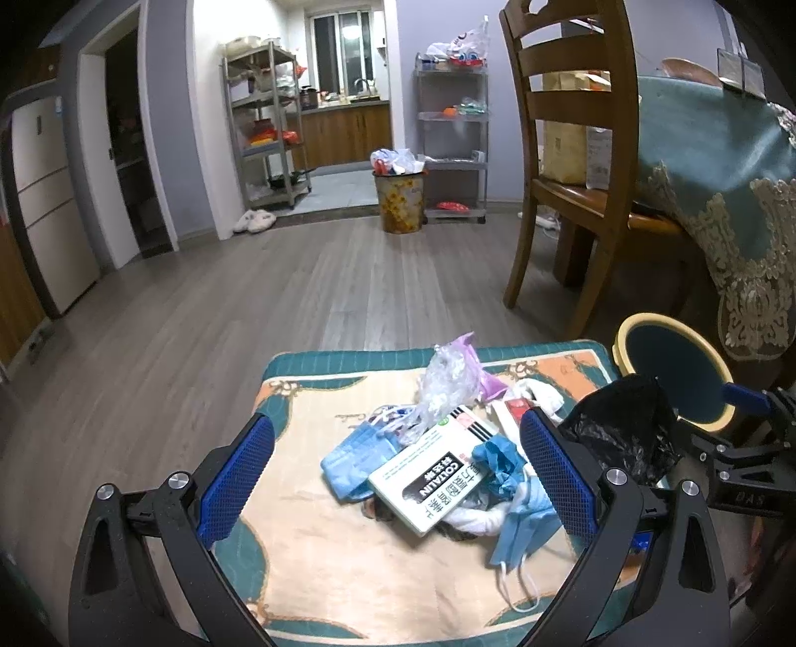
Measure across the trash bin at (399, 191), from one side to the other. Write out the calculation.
Physical span: about 20.6 cm
Edge pixels: (378, 203), (423, 202)
Span in pixels = sqrt((423 - 378)^2 + (203 - 202)^2) = 45 px
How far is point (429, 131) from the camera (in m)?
1.26
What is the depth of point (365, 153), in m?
2.91
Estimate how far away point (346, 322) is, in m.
0.88
